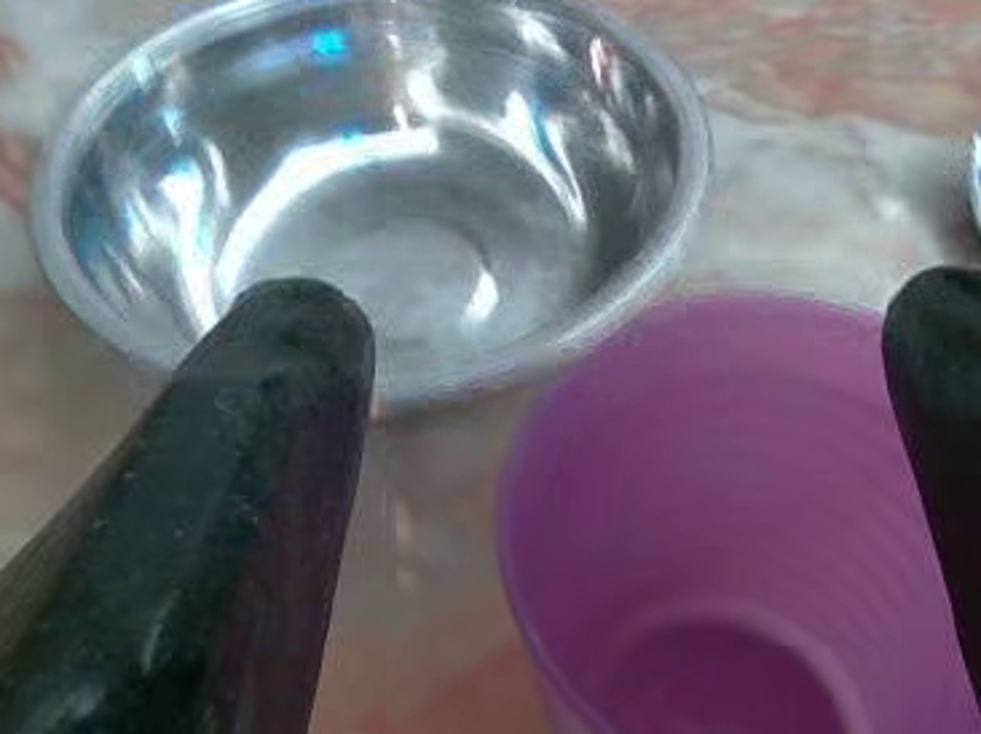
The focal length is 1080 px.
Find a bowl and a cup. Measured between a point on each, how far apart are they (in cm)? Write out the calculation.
Bowl: pixel (384, 167), depth ≈ 28.5 cm
Cup: pixel (735, 663), depth ≈ 20.0 cm
Gap in the image plane ≈ 12.7 cm
Depth gap = 28.5 − 20.0 = 8.5 cm
Distance = √(gap in the image plane² + depth gap²) = √(12.7² + 8.5²) = 15.3 cm
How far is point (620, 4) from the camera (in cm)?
37.1
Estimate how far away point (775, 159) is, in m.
0.313
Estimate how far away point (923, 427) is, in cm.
9.5
